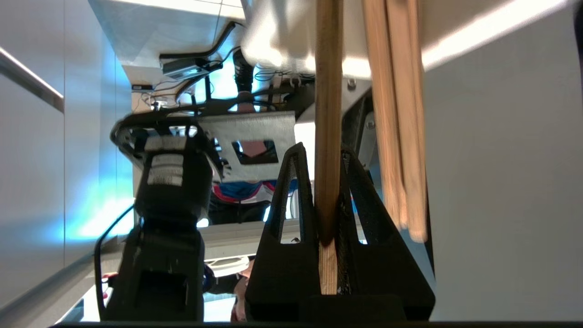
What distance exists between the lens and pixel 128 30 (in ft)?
3.58

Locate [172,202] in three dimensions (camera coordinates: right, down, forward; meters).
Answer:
(-0.131, 0.038, 0.329)

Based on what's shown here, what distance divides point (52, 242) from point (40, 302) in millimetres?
117

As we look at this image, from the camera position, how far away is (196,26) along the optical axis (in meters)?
1.08

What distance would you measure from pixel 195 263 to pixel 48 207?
1.310ft

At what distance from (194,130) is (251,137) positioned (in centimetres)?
6.6

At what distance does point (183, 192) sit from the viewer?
1.099 ft

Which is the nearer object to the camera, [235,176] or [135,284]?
[135,284]

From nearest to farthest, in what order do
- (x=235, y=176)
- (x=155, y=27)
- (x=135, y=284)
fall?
(x=135, y=284) → (x=235, y=176) → (x=155, y=27)

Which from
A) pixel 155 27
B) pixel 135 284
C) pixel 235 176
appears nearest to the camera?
pixel 135 284

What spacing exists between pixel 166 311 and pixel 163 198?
0.12m

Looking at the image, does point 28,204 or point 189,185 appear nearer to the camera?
point 189,185

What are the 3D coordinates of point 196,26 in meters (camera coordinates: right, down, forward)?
(-0.344, -0.526, 1.091)

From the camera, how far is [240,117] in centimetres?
32.5

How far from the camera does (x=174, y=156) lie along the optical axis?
0.34 meters

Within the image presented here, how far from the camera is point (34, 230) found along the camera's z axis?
0.49 m

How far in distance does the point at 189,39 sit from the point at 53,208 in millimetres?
856

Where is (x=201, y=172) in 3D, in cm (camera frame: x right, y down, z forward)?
(-10.7, 0.5, 35.7)

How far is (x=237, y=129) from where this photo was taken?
340 mm

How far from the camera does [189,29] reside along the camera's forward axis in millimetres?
1102

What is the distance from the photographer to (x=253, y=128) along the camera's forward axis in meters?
0.34

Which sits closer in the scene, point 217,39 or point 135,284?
point 135,284

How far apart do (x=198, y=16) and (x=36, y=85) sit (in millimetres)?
651
